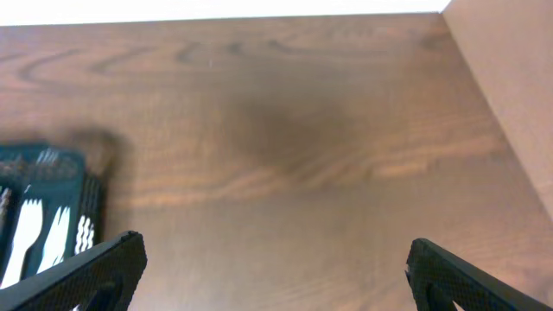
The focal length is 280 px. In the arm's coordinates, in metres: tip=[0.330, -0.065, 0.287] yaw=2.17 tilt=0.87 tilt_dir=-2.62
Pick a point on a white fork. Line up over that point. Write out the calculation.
White fork: at (29, 223)
Where the gripper would land: (253, 277)
Offset right in the picture ≈ -0.289 m
Offset up in the picture ≈ 0.059 m
Picture right, in the arm's axes = (cos(yaw), sin(yaw)) = (cos(2.17), sin(2.17)) = (-0.564, 0.826)
Picture up, in the arm's axes = (-sin(yaw), cos(yaw)) = (-0.826, -0.564)
Move = offset right × picture right + offset up × picture up = -0.289 × (-0.564, 0.826) + 0.059 × (-0.826, -0.564) = (0.114, -0.272) m
Goal = tip + move = (0.330, -0.065) + (0.114, -0.272) = (0.444, -0.337) m
Length of the move = √(0.114² + (-0.272)²) = 0.295 m
Lined up already (within 0.02 m)? 0.295 ≥ 0.02, so no
